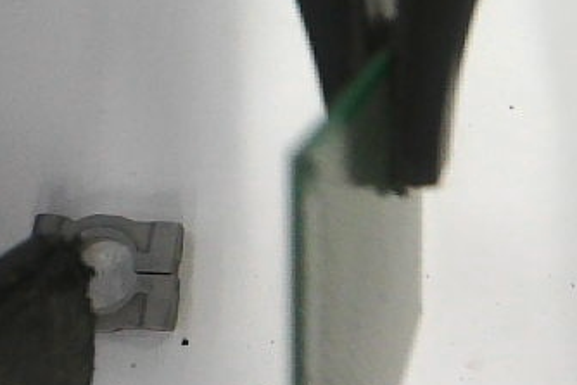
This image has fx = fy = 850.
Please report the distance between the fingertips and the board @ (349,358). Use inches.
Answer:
0.5
